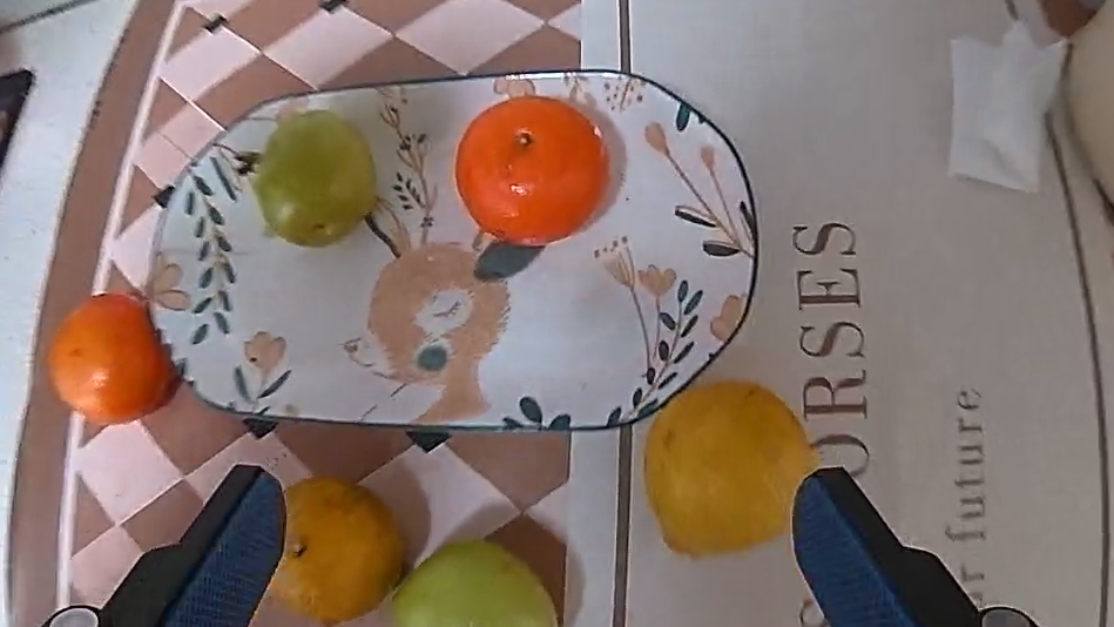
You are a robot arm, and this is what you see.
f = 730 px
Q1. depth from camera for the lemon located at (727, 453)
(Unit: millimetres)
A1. The lemon located at (727, 453) sits about 227 millimetres away.

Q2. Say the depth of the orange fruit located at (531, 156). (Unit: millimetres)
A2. About 274 millimetres.

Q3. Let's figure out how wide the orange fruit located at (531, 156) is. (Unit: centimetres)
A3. Maybe 6.0 centimetres.

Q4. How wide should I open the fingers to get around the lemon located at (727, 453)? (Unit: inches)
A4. Roughly 2.3 inches.

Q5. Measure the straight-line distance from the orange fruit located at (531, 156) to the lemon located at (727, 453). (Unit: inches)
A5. It's about 5.1 inches.

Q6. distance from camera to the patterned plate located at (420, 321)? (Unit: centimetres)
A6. I'd estimate 31.0 centimetres.

